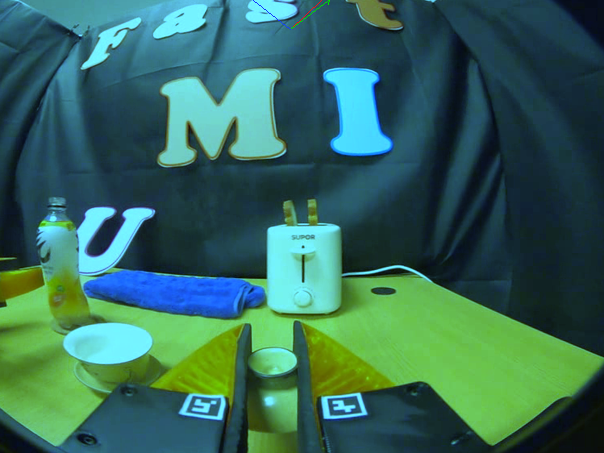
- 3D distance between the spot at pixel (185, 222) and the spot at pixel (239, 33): 31.4 inches.
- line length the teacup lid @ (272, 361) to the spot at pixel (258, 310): 15.3 inches.
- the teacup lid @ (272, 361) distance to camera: 4.4 inches.
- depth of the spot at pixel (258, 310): 18.7 inches.
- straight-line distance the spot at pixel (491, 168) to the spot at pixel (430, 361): 26.3 inches.
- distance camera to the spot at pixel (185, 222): 29.6 inches.
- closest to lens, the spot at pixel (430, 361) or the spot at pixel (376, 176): The spot at pixel (430, 361).
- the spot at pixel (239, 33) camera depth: 25.8 inches.
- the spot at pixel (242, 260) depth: 29.9 inches.
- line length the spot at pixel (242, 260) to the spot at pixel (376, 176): 19.1 inches.
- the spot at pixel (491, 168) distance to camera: 24.0 inches.
